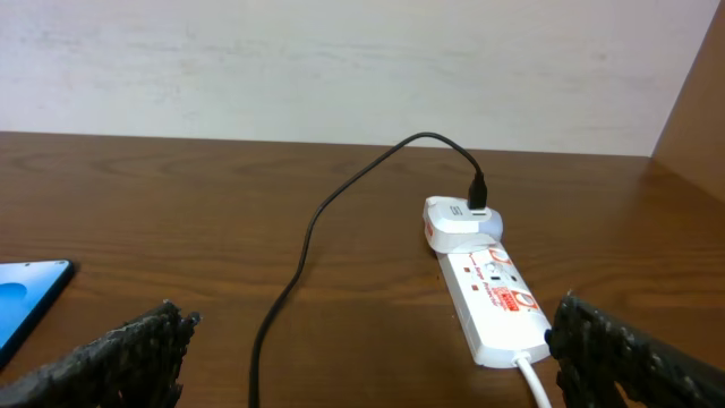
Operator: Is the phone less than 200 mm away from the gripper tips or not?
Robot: No
